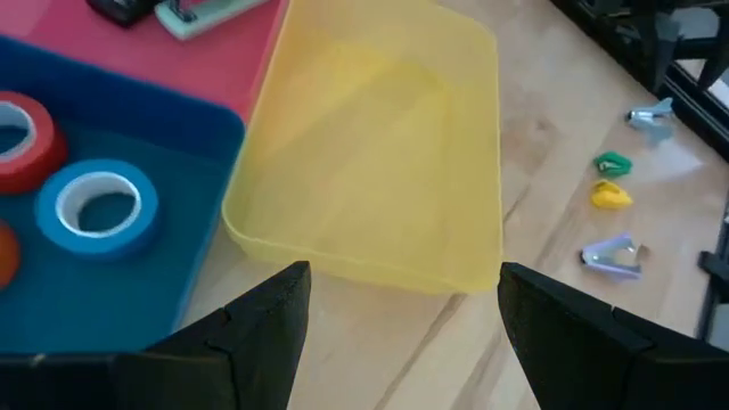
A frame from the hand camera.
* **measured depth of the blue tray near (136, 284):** 237 millimetres
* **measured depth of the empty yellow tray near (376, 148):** 336 millimetres
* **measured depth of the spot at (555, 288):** 85 millimetres
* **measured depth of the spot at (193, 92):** 299 millimetres
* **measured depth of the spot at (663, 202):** 442 millimetres
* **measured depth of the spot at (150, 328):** 231 millimetres
